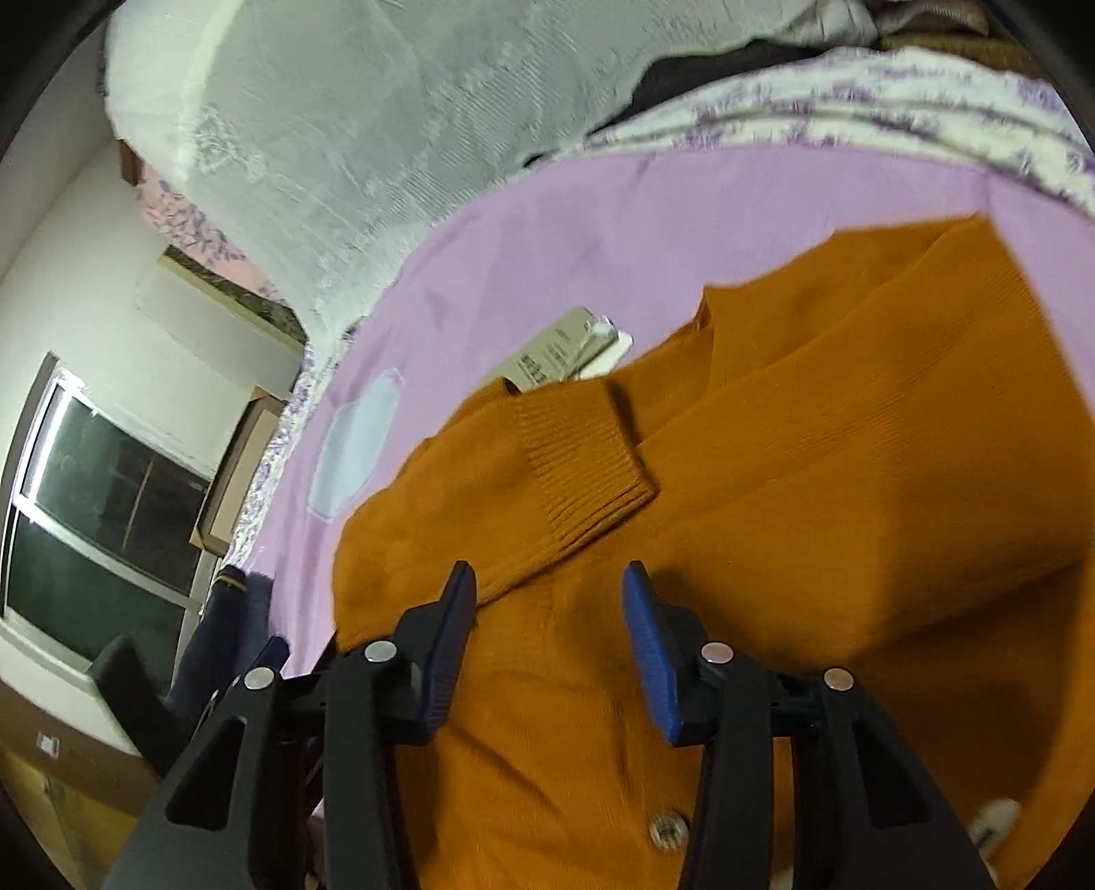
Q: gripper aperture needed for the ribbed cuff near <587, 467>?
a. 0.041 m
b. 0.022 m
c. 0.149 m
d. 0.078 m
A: a
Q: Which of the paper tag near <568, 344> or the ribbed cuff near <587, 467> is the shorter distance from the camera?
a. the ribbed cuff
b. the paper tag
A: a
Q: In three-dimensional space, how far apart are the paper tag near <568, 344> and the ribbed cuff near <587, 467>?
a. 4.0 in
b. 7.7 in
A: a
